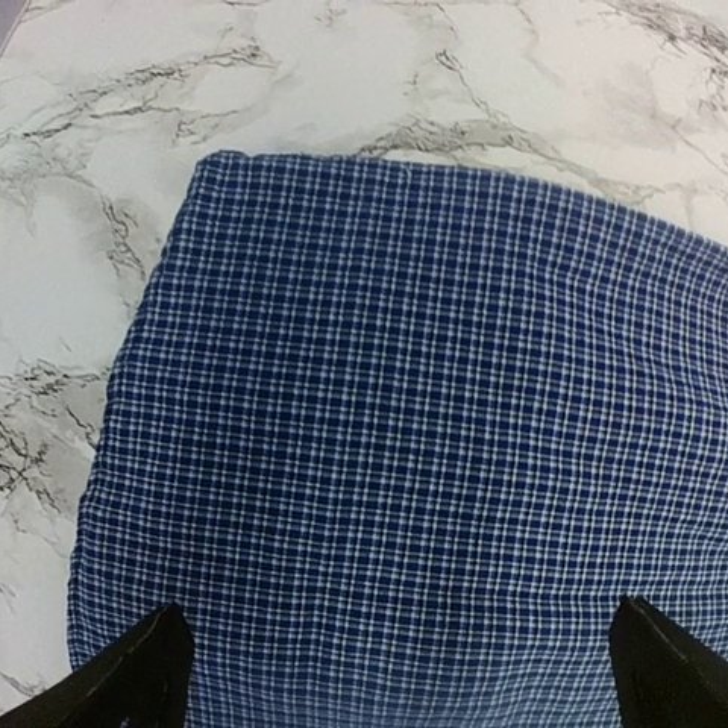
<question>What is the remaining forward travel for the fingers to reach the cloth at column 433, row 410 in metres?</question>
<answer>0.099 m</answer>
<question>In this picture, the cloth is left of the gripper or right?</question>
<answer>Right</answer>
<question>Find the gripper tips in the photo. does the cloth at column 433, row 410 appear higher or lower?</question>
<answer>Higher</answer>
